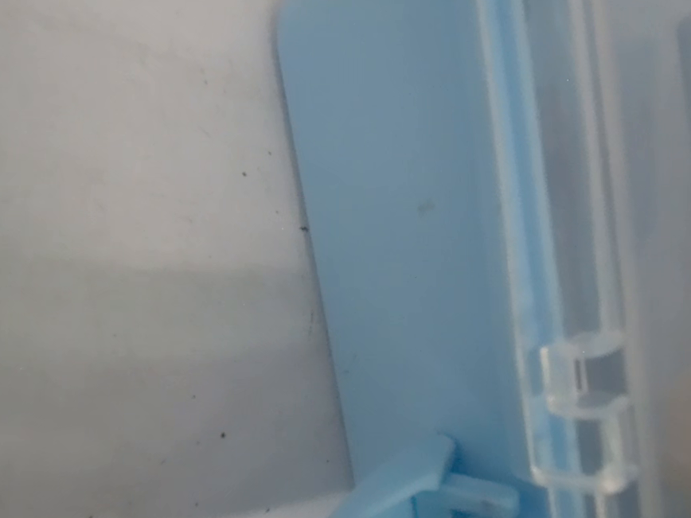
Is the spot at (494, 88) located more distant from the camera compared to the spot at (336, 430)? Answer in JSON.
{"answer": false}
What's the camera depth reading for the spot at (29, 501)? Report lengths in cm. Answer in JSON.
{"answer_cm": 10}
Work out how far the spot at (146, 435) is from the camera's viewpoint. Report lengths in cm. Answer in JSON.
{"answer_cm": 11}
